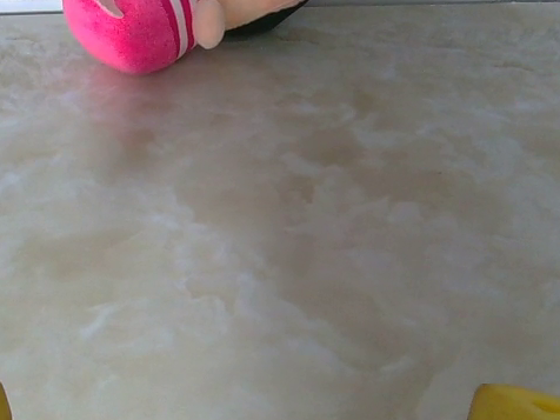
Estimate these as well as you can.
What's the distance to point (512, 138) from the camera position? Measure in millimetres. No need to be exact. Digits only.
292
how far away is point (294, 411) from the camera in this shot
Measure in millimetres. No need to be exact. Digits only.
159
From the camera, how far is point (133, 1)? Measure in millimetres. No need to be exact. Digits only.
275
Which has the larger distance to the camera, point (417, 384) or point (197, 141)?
point (197, 141)
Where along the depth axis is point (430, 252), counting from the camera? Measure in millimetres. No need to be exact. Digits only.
219
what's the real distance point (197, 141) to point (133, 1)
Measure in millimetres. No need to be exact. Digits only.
94
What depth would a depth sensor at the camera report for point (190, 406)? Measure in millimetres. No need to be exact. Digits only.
157
